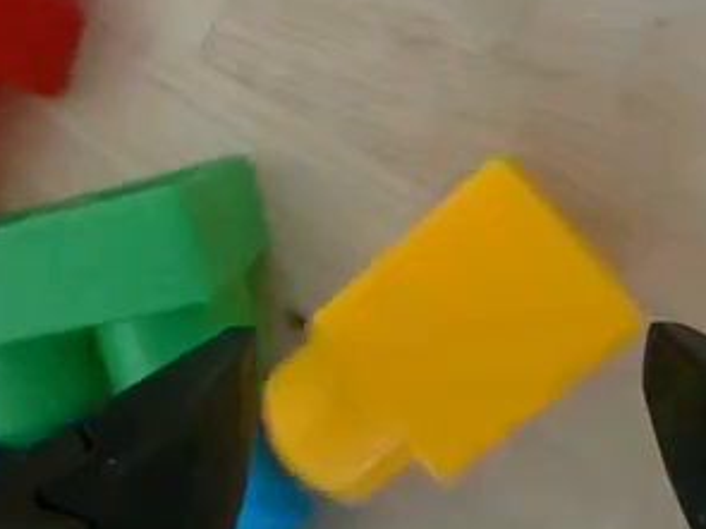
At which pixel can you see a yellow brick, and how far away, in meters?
(441,331), 0.118 meters

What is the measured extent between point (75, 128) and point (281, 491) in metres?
0.08

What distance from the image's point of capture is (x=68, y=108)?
6.08 inches

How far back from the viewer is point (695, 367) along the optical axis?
8.9 centimetres

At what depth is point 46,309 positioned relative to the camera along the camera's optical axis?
0.13m

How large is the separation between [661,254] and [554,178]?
0.076ft

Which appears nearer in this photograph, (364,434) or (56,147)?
(364,434)

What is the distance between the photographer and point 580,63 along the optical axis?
0.13 metres

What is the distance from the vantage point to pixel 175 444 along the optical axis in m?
0.07

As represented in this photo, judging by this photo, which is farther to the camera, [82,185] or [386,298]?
[82,185]

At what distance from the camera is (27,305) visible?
0.13 metres

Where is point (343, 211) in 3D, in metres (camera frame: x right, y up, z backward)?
(-0.002, 0.010, -0.145)

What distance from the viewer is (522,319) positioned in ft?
0.38

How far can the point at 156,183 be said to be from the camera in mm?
128

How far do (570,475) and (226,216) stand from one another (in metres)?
0.08

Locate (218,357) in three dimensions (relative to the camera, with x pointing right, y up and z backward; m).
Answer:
(-0.016, -0.011, -0.094)

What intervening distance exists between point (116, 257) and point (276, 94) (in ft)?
0.14
